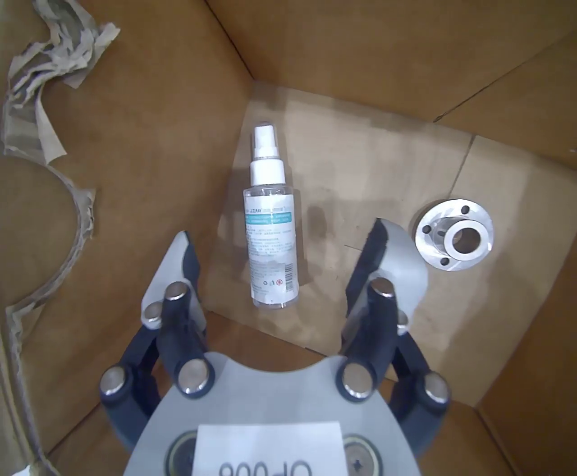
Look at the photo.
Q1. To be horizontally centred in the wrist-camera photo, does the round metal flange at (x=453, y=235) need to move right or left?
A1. Left

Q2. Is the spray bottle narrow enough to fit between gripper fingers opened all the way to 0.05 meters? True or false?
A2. True

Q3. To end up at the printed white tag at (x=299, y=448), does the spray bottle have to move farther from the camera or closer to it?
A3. Closer

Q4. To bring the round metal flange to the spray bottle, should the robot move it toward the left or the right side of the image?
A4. Left

